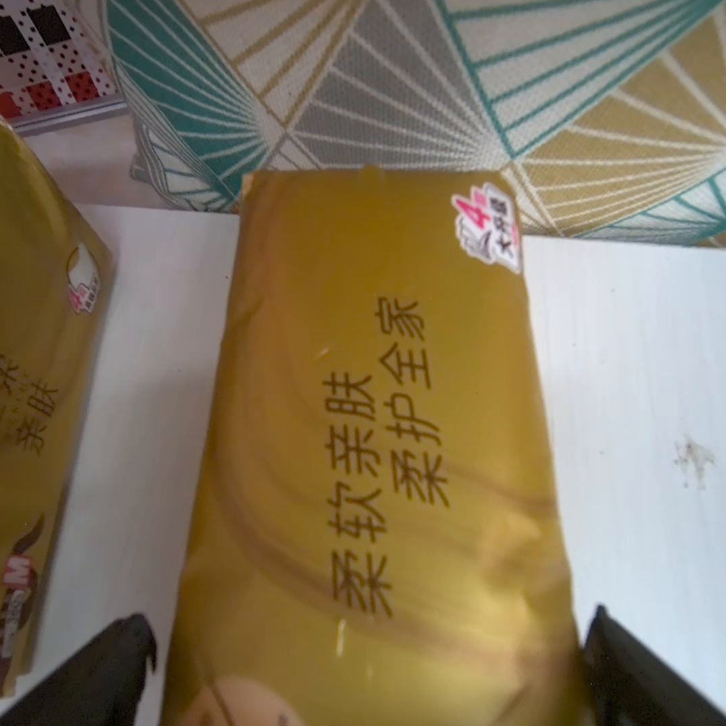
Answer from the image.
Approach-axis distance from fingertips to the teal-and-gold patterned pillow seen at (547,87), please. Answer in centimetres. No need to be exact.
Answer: Approx. 9 centimetres.
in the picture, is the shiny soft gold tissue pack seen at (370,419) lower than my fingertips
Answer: No.
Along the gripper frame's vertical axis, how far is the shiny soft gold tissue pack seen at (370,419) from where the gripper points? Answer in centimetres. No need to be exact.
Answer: Shift 4 centimetres up.
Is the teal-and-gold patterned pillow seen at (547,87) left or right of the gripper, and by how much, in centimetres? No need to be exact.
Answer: Probably 5 centimetres to the right.
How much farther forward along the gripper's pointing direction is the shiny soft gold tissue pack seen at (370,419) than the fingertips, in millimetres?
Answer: About 13 millimetres, forward only.
